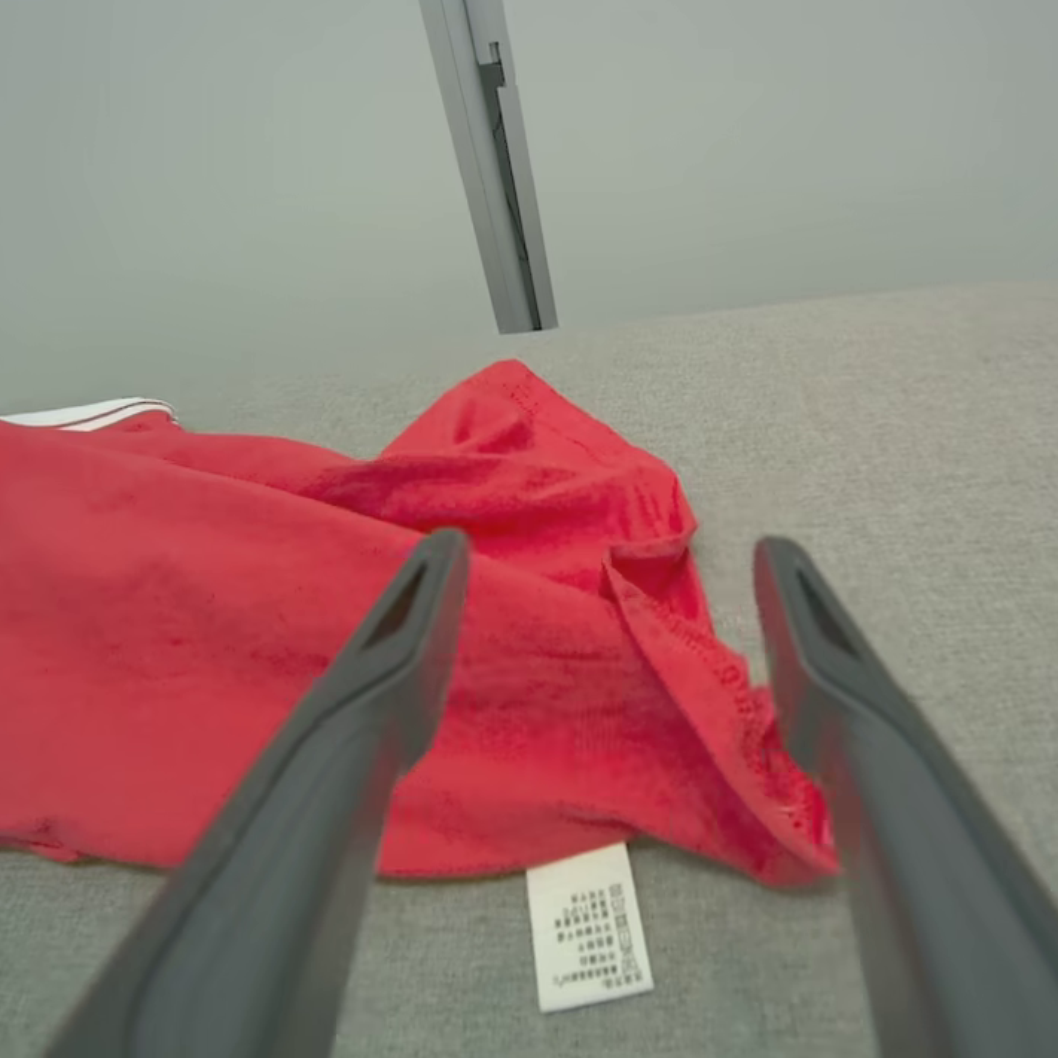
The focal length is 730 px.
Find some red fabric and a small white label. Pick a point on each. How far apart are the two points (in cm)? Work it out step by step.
Red fabric: at (57, 609), depth: about 24.5 cm
Small white label: at (585, 914), depth: about 16.3 cm
Gap in the image plane: about 19.4 cm
Depth gap = 24.5 - 16.3 = 8.2 cm
Distance = sqrt(gap in the image plane^2 + depth gap^2) = sqrt(19.4^2 + 8.2^2) = 21.1 cm
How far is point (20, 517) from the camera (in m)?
0.283
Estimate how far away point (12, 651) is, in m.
0.239
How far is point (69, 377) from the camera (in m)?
0.792
